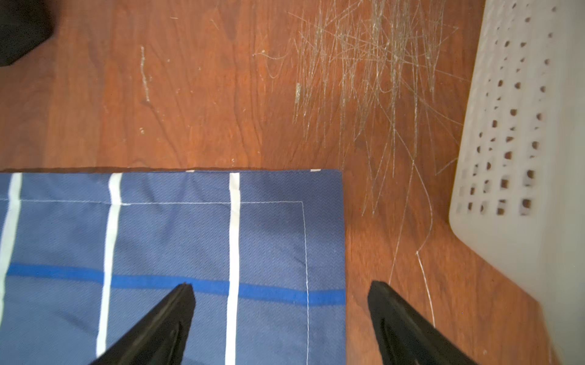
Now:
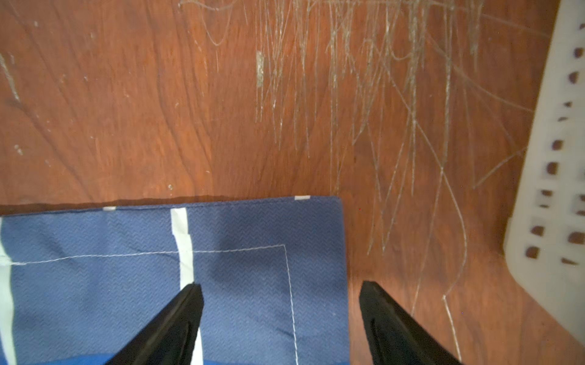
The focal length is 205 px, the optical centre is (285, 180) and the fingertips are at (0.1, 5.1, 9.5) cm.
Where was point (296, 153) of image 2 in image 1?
[316, 144]
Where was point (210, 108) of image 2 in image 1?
[264, 113]
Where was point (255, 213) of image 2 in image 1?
[284, 179]
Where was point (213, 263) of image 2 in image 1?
[253, 210]
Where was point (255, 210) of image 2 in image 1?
[284, 176]
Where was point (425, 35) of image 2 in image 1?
[400, 79]
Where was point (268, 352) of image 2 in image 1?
[286, 276]
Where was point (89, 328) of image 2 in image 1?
[162, 254]
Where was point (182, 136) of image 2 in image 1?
[245, 129]
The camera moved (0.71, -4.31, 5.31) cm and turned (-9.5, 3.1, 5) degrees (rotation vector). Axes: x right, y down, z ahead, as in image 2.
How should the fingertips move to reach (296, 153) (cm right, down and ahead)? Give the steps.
Same point in image 1: (316, 144)
Lens distortion: small
Corrected for the turn = (316, 144) rotated by (9.5, -3.1, -5) degrees = (301, 106)
Parallax in y = 106 − 153 = -47 px
Pixels from centre = 106 − 180 = -74 px
Depth = (focal length × move down − pixels from centre × move ahead) / parallax = (205 × (-4.31) − (-74) × 5.31) / (-47) = (-883.55 − (-392.94)) / (-47) = -490.61 / (-47) = 10.4 cm
Right of the camera = (x − centre x) × depth / focal length = (296 − 285) × 10.4 / 205 = 0.6 cm
Down from the camera = (y − centre y) × depth / focal length = (153 − 180) × 10.4 / 205 = -1.4 cm
Offset = (right, down, depth) − fingertips = (0.6, -1.4, 10.4) − (0.1, 5.1, 9.5) = (0.5, -6.5, 0.9) cm
Between the fingers? no
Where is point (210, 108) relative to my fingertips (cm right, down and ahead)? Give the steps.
Same point in image 1: (264, 113)
Lens distortion: small
Corrected for the turn = (264, 113) rotated by (9.5, -3.1, -5) degrees = (243, 75)
Parallax in x = 243 − 210 = 33 px
Pixels from centre = 243 − 285 = -42 px
Depth = (focal length × move right − pixels from centre × move ahead) / parallax = (205 × 0.71 − (-42) × 5.31) / 33 = (145.55 − (-223.02)) / 33 = 368.57 / 33 = 11.2 cm
Right of the camera ≈ -4.1 cm
Down from the camera ≈ -3.7 cm
Offset = (right, down, depth) − fingertips = (-4.1, -3.7, 11.2) − (0.1, 5.1, 9.5) = (-4.2, -8.8, 1.7) cm
Between the fingers? no
